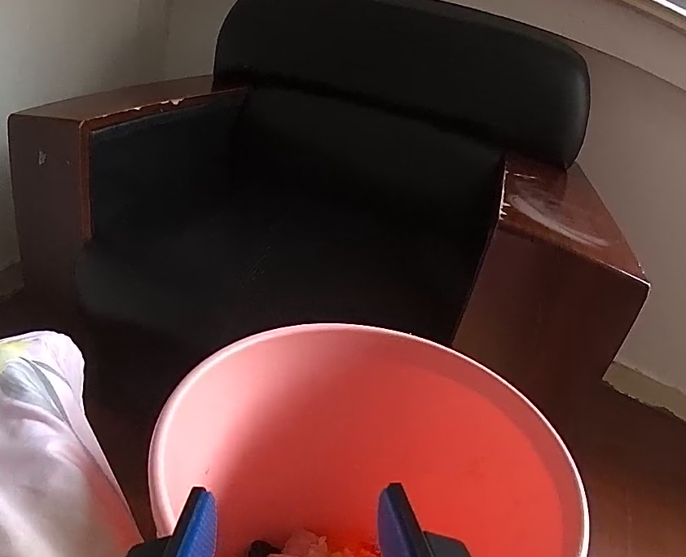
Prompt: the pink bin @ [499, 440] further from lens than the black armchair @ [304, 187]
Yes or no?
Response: no

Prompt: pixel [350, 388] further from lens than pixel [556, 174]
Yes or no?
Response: no

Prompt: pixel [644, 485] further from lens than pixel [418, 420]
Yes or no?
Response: yes

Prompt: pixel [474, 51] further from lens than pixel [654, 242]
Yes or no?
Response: no

